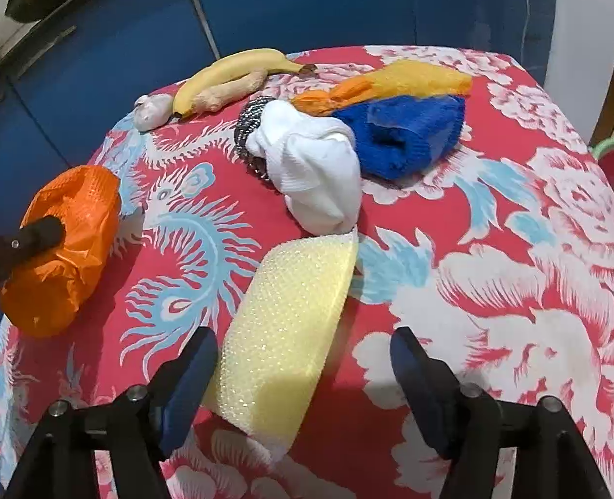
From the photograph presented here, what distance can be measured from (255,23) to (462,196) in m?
0.515

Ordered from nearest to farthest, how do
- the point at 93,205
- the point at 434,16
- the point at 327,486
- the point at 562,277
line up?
the point at 327,486 → the point at 562,277 → the point at 93,205 → the point at 434,16

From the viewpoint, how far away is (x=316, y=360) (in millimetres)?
104

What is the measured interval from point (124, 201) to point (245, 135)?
136 millimetres

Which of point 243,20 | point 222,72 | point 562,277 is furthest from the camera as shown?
point 243,20

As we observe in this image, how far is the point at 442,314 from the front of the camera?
12.4cm

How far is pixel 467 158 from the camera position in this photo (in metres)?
0.174

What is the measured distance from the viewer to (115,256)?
19.0 cm

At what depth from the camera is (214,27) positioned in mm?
415

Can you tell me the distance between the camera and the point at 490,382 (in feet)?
0.332

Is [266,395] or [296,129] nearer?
[266,395]

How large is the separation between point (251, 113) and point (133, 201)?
0.127 meters

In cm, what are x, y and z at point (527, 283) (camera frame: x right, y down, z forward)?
(11.1, 1.6, 12.0)

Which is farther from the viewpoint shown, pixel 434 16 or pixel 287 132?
pixel 434 16

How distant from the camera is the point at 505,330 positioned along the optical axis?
0.112 meters

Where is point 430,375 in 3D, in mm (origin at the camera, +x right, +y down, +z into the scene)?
(38, 39, 81)

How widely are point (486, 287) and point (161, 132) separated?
33.1 cm

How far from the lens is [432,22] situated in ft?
1.745

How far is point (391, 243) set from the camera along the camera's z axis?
15.0 centimetres

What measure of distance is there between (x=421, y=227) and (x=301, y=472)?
13.2 cm

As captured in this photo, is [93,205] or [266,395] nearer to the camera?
[266,395]

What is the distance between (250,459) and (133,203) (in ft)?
0.700

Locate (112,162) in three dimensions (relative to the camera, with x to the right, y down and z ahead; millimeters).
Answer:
(-225, -101, 284)
